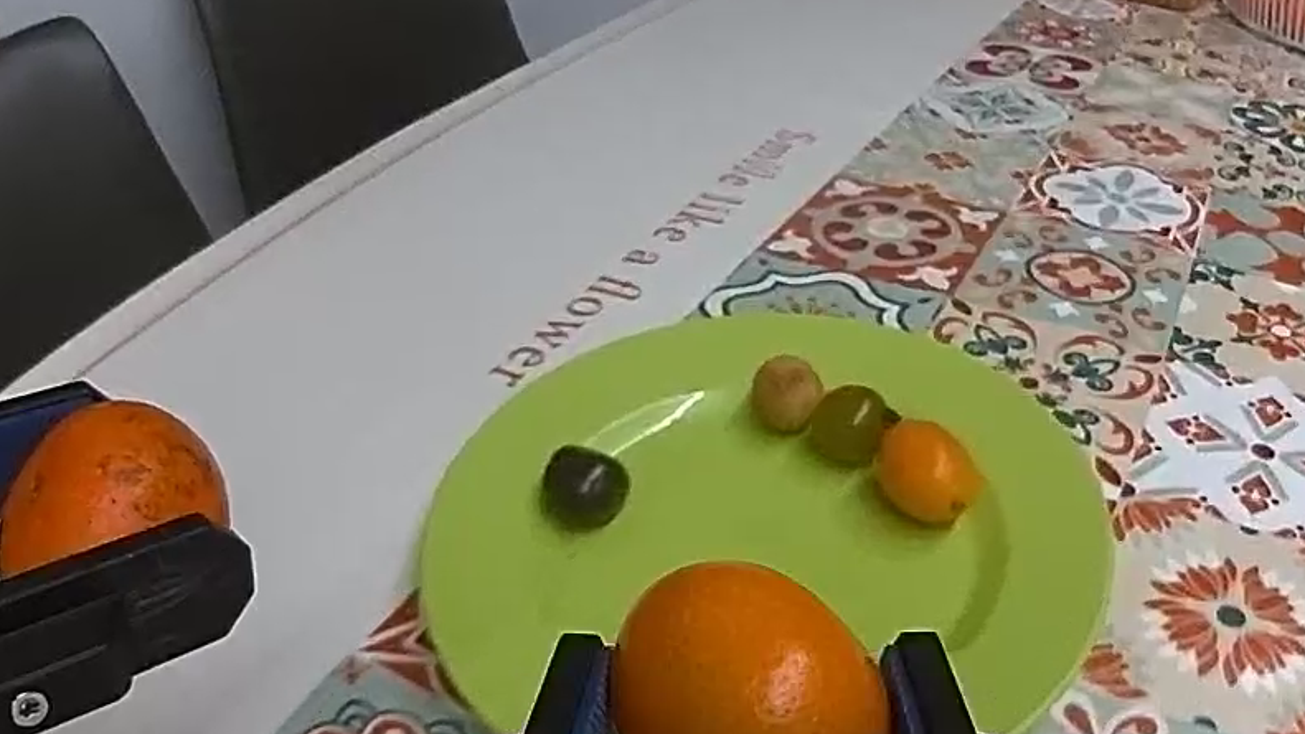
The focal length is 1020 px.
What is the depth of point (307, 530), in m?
0.350
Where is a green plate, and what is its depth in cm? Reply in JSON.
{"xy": [1012, 588], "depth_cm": 29.8}
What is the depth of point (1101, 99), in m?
0.643
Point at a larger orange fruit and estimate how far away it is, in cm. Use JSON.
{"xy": [746, 698], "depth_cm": 10.4}
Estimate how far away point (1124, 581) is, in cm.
31.5
